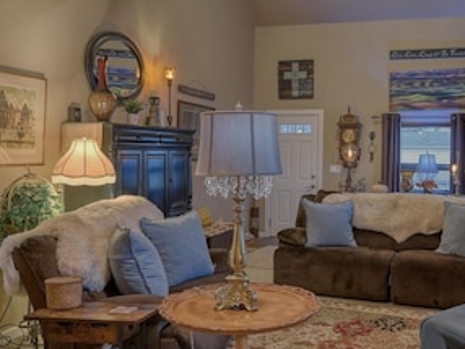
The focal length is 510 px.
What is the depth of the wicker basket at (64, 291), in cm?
242.4
